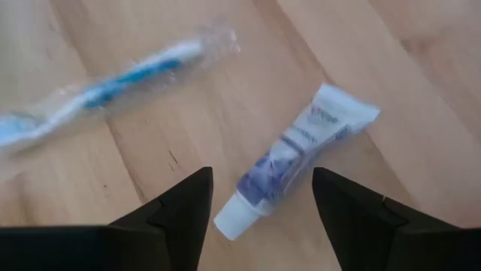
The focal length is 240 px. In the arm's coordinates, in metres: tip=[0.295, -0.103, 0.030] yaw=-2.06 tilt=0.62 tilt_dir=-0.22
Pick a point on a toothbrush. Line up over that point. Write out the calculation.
Toothbrush: at (24, 128)
Going straight down, the gripper lands at: (267, 182)
Gap right in the image ≈ -0.169 m
Gap up in the image ≈ 0.039 m
Image right, in the arm's axes = (cos(yaw), sin(yaw)) = (cos(-2.06), sin(-2.06)) = (-0.470, -0.883)
Image up, in the arm's axes = (-sin(yaw), cos(yaw)) = (0.883, -0.470)
Move = gap right * image right + gap up * image up = -0.169 * (-0.470, -0.883) + 0.039 * (0.883, -0.470) = (0.114, 0.131) m
Target = tip + move = (0.295, -0.103) + (0.114, 0.131) = (0.409, 0.028) m
Length of the move = sqrt(0.114^2 + 0.131^2) = 0.174 m
Lined up before moving (within 0.02 m)? 0.174 >= 0.02, so no
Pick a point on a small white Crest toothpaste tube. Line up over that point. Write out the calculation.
Small white Crest toothpaste tube: at (336, 116)
Going straight down, the gripper lands at: (267, 182)
Gap right in the image ≈ 0.037 m
Gap up in the image ≈ 0.035 m
Image right, in the arm's axes = (cos(yaw), sin(yaw)) = (cos(-2.06), sin(-2.06)) = (-0.470, -0.883)
Image up, in the arm's axes = (-sin(yaw), cos(yaw)) = (0.883, -0.470)
Move = gap right * image right + gap up * image up = 0.037 * (-0.470, -0.883) + 0.035 * (0.883, -0.470) = (0.014, -0.049) m
Target = tip + move = (0.295, -0.103) + (0.014, -0.049) = (0.309, -0.152) m
Length of the move = sqrt(0.014^2 + (-0.049)^2) = 0.051 m
Lined up before moving (within 0.02 m)? 0.051 >= 0.02, so no
